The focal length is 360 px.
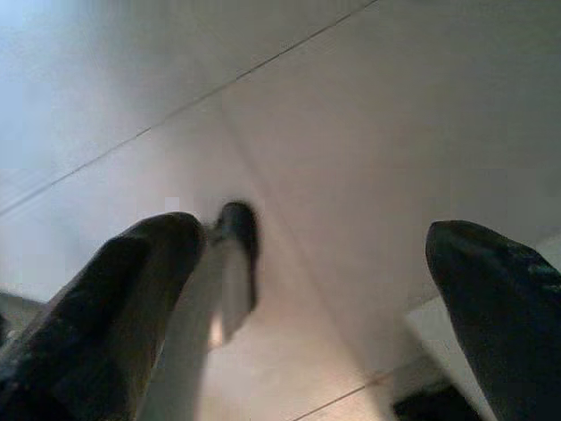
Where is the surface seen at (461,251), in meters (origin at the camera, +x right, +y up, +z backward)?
(0.042, -0.010, -0.084)

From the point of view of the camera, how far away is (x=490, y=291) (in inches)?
2.89

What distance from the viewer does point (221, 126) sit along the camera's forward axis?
0.591 meters

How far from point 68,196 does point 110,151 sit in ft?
0.354

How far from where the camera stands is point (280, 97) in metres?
0.584

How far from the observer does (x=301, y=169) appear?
601 millimetres

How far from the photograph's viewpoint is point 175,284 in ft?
0.287

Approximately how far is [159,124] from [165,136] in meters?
0.021

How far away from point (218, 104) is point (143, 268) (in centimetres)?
55.3

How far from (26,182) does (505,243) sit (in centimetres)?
71.6

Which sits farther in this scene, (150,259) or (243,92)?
(243,92)

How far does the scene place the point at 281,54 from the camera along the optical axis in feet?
1.881

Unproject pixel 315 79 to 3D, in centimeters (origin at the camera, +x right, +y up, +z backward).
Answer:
(5.6, 21.0, -57.9)

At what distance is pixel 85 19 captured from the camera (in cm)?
57.5

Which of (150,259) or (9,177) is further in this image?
(9,177)

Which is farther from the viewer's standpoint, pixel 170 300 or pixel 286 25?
pixel 286 25

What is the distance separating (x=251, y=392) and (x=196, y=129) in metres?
0.480

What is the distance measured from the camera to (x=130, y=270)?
6.7 cm

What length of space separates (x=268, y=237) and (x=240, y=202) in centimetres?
7.6

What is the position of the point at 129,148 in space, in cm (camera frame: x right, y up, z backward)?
(-25.0, 10.3, -59.9)

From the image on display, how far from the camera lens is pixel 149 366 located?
2.90 inches
